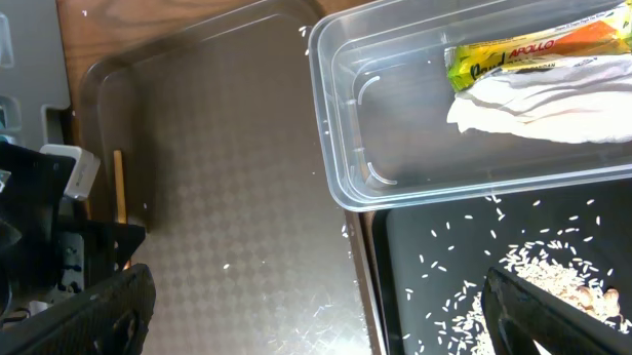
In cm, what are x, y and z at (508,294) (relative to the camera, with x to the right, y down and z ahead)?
(4.8, 3.0, 8.4)

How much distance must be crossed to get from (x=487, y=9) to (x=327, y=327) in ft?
1.03

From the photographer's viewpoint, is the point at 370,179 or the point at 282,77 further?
the point at 282,77

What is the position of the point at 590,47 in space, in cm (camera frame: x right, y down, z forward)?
(20.6, -9.8, 24.7)

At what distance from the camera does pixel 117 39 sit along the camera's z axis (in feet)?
1.28

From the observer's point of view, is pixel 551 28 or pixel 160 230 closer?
pixel 551 28

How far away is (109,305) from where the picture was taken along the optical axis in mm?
76

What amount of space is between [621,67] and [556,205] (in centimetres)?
11.1

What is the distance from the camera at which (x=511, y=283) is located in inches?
3.27

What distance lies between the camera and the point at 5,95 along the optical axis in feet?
1.13

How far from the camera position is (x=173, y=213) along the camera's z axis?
14.39 inches

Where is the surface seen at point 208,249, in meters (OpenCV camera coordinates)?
(-0.114, 0.077, 0.354)

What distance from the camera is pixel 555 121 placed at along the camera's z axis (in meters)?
0.25

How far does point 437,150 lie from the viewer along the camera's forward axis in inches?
11.52

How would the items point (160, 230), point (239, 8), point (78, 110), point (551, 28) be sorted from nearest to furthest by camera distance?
point (551, 28)
point (239, 8)
point (160, 230)
point (78, 110)

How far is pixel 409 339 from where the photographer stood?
0.994 ft

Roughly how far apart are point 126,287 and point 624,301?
343 mm

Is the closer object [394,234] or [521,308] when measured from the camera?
[521,308]

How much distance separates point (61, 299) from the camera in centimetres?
26.6

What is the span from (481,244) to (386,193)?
9.2 cm

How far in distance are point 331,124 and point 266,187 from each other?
0.440ft

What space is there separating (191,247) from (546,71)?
0.37 meters

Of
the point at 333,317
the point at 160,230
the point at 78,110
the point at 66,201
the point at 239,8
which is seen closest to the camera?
the point at 66,201
